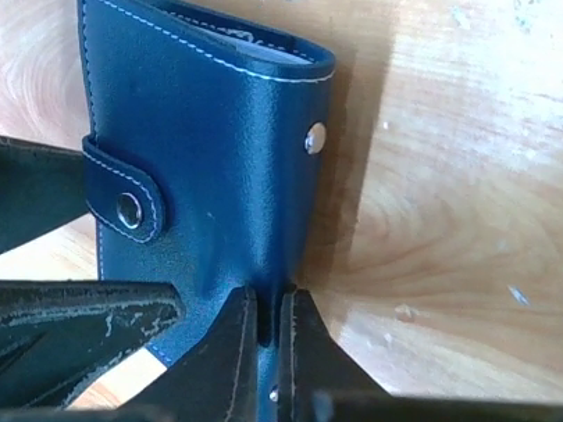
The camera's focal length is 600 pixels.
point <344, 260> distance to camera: 14 centimeters
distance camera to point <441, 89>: 12 centimeters
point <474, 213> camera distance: 12 centimeters
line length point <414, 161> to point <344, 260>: 3 centimeters
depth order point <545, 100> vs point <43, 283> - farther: point <43, 283>
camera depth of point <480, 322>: 13 centimeters
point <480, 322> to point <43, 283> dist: 10 centimeters
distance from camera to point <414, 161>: 13 centimeters
